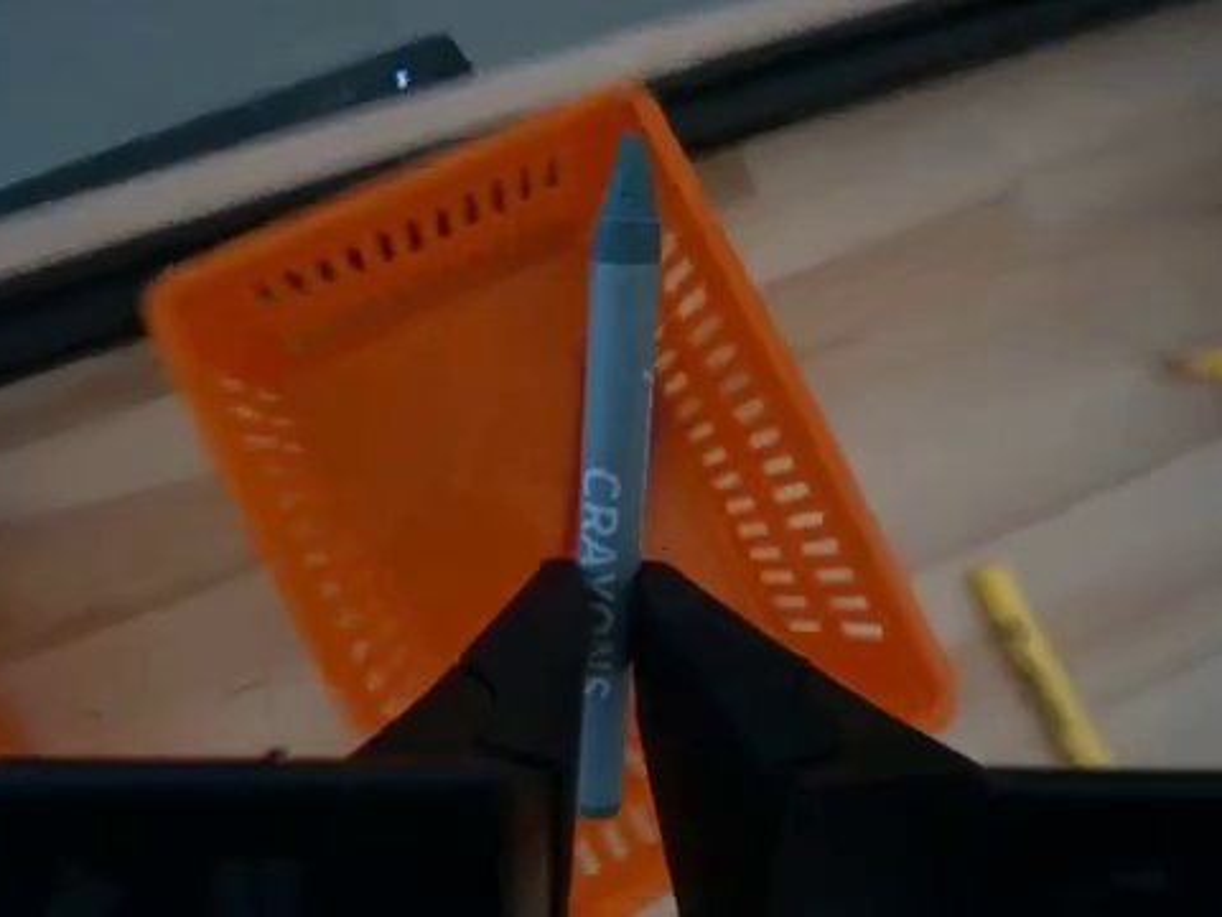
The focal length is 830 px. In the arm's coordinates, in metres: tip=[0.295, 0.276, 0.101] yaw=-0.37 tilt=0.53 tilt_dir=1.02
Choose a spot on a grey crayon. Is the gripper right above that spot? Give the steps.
Grey crayon: pixel (612, 436)
Going straight down, the gripper lands at: (542, 608)
Error right in the image: about -0.004 m
Error up in the image: about 0.020 m
Image right, in the arm's axes = (cos(yaw), sin(yaw)) = (cos(-0.37), sin(-0.37)) = (0.932, -0.362)
Image up, in the arm's axes = (-sin(yaw), cos(yaw)) = (0.362, 0.932)
Move = error right * image right + error up * image up = -0.004 * (0.932, -0.362) + 0.020 * (0.362, 0.932) = (0.004, 0.020) m
Target = tip + move = (0.295, 0.276) + (0.004, 0.020) = (0.299, 0.296) m
Length of the move = sqrt(0.004^2 + 0.020^2) = 0.02040 m
Lined up (within 0.02 m)? 0.02040 >= 0.02, so no
